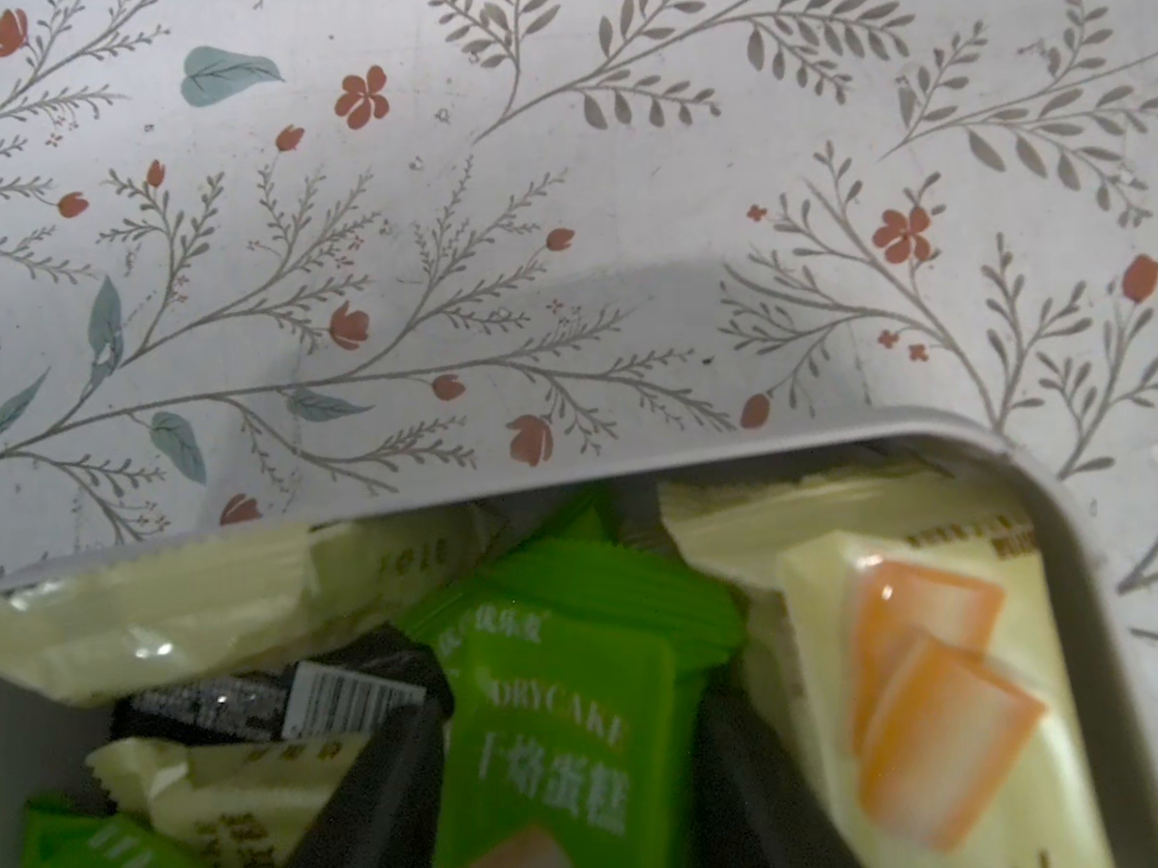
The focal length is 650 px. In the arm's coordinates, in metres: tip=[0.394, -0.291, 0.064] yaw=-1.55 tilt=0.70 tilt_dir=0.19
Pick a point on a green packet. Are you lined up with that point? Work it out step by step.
Green packet: at (560, 803)
Where the gripper would land if lowered straight down: (558, 734)
Error right in the image: about 0.002 m
Error up in the image: about -0.004 m
Image right, in the arm's axes = (cos(yaw), sin(yaw)) = (cos(-1.55), sin(-1.55)) = (0.021, -1.000)
Image up, in the arm's axes = (-sin(yaw), cos(yaw)) = (1.000, 0.021)
Move = error right * image right + error up * image up = 0.002 * (0.021, -1.000) + (-0.004) * (1.000, 0.021) = (-0.004, -0.002) m
New position = tip + move = (0.394, -0.291) + (-0.004, -0.002) = (0.390, -0.293) m
Length of the move = sqrt((-0.004)^2 + (-0.002)^2) = 0.004 m
Lined up (within 0.02 m)? 0.004 < 0.02, so yes
